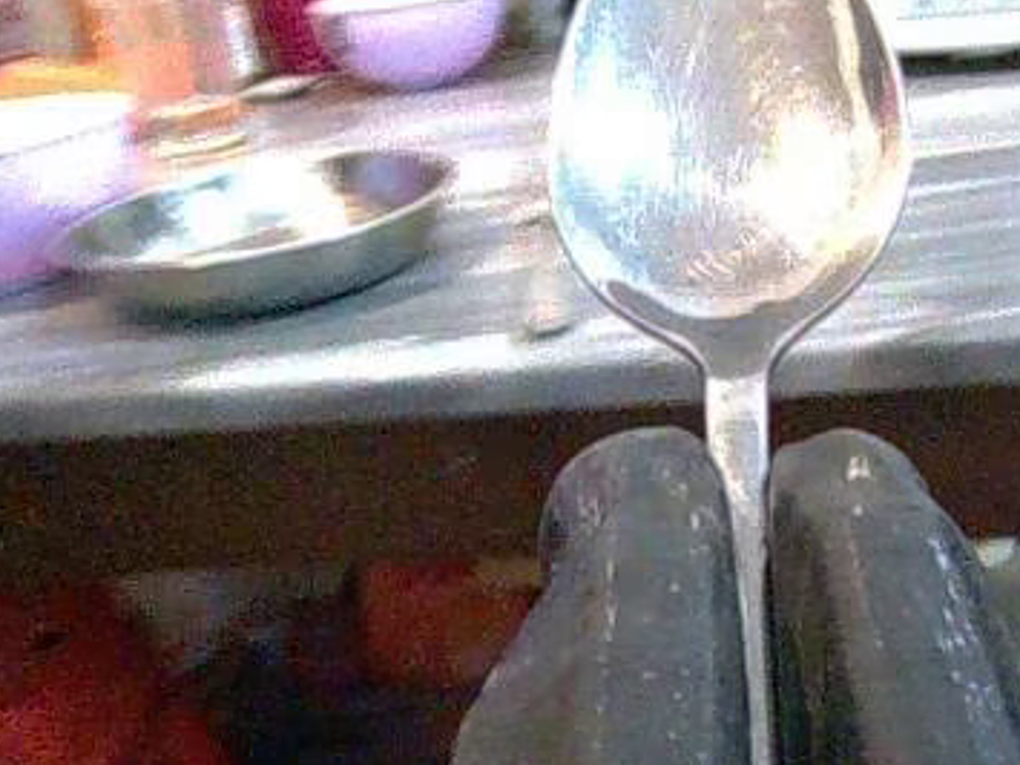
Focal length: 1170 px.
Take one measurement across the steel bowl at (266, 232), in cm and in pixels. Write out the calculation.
Actual span ~ 14.1 cm
Endpoints: (73, 268), (437, 202)
Span in pixels = sqrt((437 - 73)**2 + (268 - 202)**2) = 370 px
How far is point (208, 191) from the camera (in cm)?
51.1
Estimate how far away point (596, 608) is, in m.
0.071
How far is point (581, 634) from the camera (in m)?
0.069
